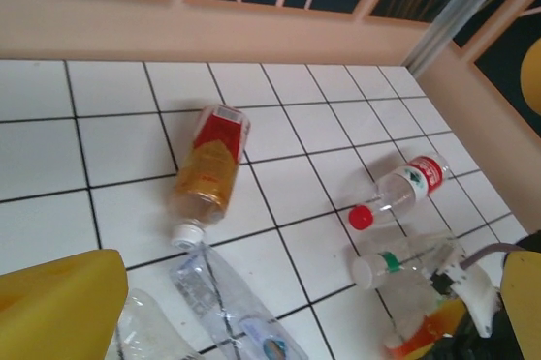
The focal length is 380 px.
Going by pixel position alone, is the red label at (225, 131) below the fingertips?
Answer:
Nope.
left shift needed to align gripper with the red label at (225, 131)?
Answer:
Yep.
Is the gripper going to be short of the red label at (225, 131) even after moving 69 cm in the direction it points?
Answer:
Nope.
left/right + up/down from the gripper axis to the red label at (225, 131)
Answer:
10.5 cm to the left / 13.7 cm down.
